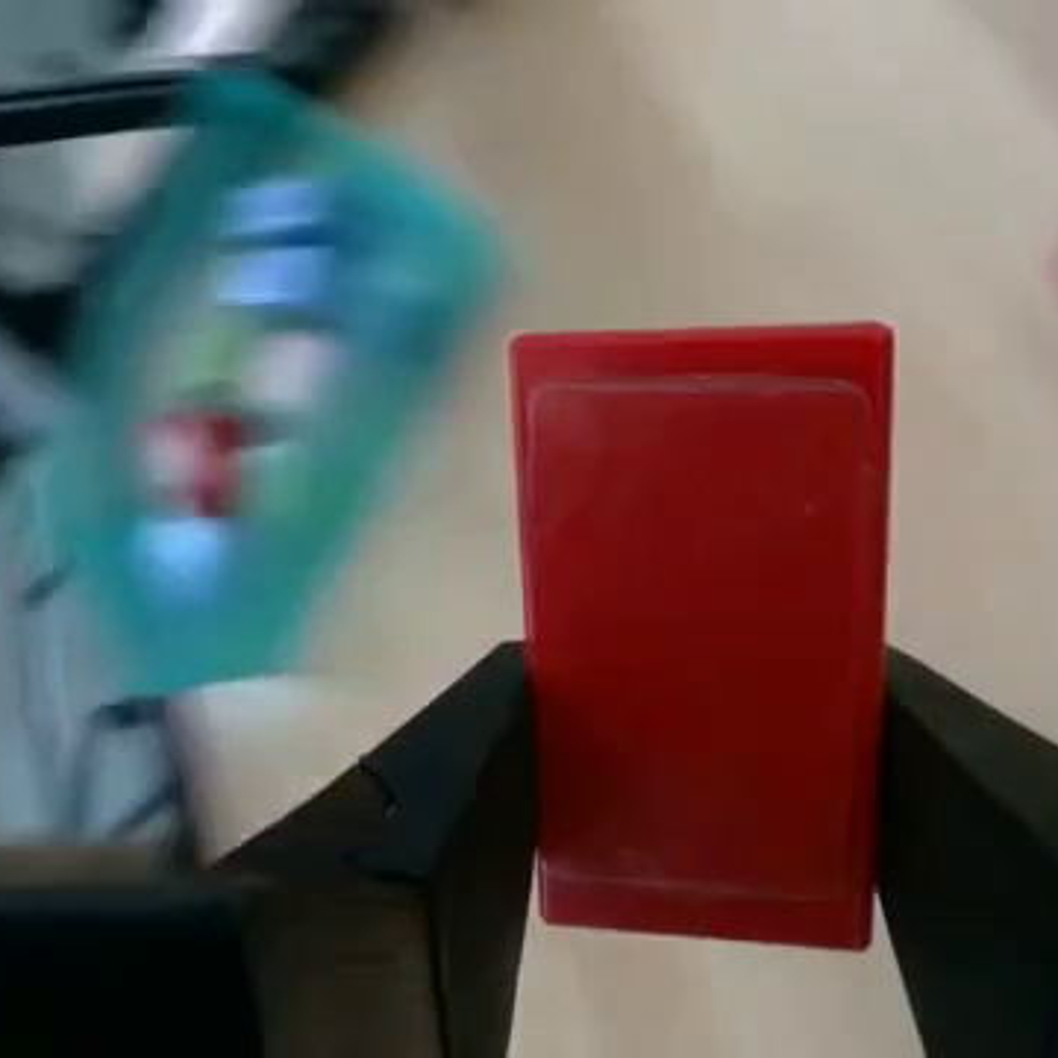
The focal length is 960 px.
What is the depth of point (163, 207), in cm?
48.7
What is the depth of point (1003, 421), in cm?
28.5
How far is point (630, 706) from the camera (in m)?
0.090
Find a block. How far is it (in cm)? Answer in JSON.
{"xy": [697, 436], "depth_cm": 8.5}
